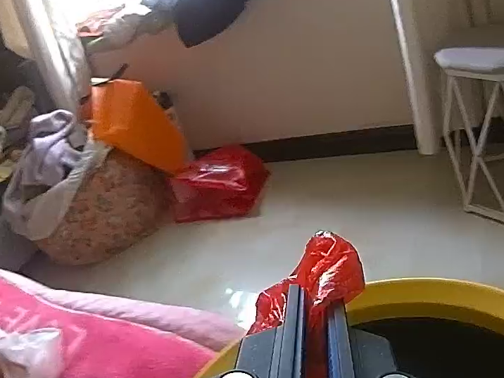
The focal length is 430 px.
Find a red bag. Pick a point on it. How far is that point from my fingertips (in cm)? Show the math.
Where the fingertips would meet: at (319, 311), depth ≈ 12.9 cm
Red bag: at (221, 186), depth ≈ 146.1 cm
Ahead = object depth - fingertip depth = 146.1 - 12.9 = 133.2 cm
Right of the fingertips ≈ -32.4 cm
Down from the fingertips ≈ -5.8 cm
Straight-line distance = sqrt(ahead^2 + right^2 + down^2) = sqrt(133.2^2 + (-32.4)^2 + (-5.8)^2) = 137.2 cm
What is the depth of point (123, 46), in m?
1.587
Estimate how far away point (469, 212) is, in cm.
112.1
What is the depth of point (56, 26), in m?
1.529
